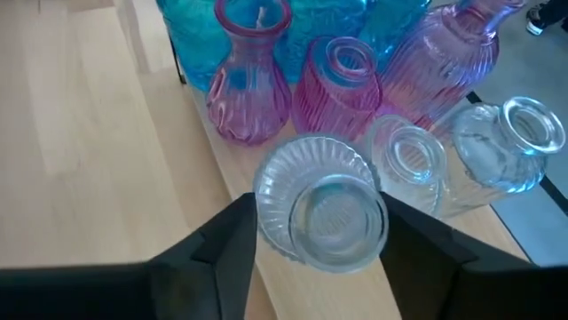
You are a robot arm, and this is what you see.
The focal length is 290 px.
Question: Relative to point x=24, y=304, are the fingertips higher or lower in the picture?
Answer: higher

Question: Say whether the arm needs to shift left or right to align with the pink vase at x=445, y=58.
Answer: right

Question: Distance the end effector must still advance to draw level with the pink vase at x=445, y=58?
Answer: around 8.1 centimetres

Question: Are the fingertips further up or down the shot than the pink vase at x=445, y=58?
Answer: down

